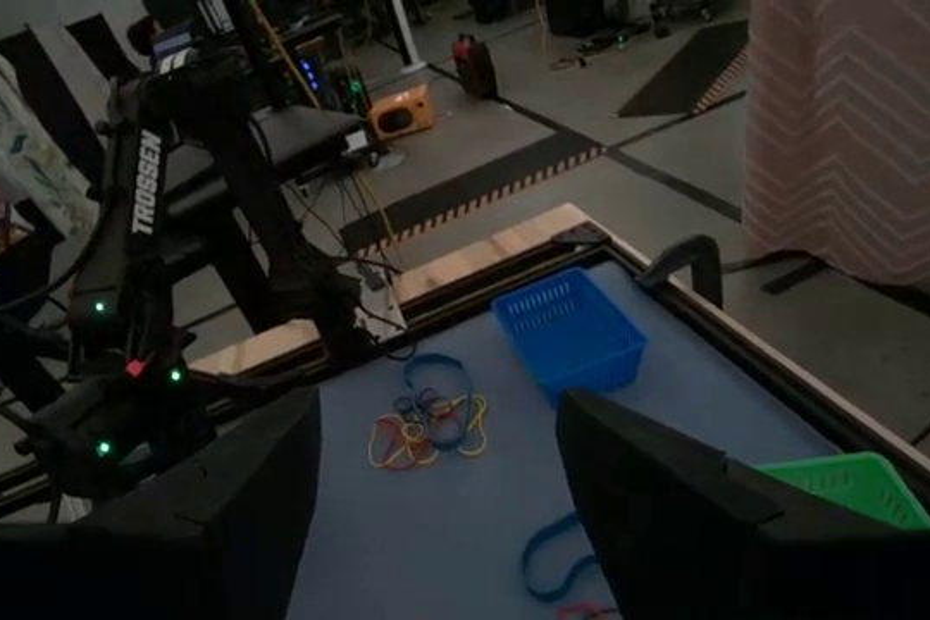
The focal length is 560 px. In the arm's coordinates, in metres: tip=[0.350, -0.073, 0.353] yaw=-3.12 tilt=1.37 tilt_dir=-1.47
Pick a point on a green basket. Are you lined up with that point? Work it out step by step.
Green basket: pixel (856, 481)
Going straight down, the gripper lands: below the image
Gap right in the image ≈ 0.208 m
Gap up in the image ≈ 0.177 m
Image right, in the arm's axes = (cos(yaw), sin(yaw)) = (cos(-3.12), sin(-3.12)) = (-1.000, -0.022)
Image up, in the arm's axes = (-sin(yaw), cos(yaw)) = (0.022, -1.000)
Move = gap right × image right + gap up × image up = 0.208 × (-1.000, -0.022) + 0.177 × (0.022, -1.000) = (-0.204, -0.182) m
New position = tip + move = (0.350, -0.073) + (-0.204, -0.182) = (0.146, -0.255) m
Length of the move = √((-0.204)² + (-0.182)²) = 0.273 m
Lined up (within 0.02 m)? 0.273 ≥ 0.02, so no
